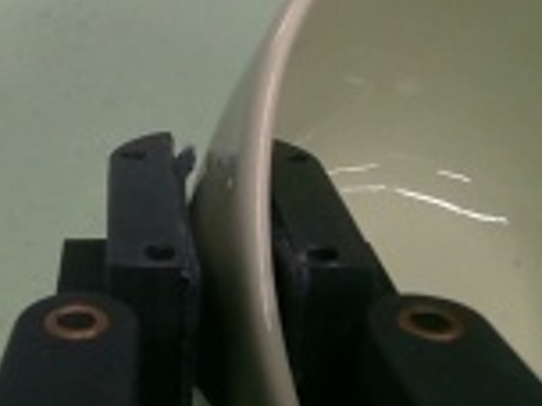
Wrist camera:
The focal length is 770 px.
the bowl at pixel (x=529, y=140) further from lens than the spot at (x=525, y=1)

Yes.

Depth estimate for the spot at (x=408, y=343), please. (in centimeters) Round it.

Approx. 7 cm.

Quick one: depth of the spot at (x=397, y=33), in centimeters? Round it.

Approx. 13 cm.

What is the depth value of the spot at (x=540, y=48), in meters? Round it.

Approx. 0.13 m.

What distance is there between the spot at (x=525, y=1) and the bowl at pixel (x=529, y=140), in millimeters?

Approx. 35 mm.

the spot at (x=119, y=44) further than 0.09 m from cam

Yes.

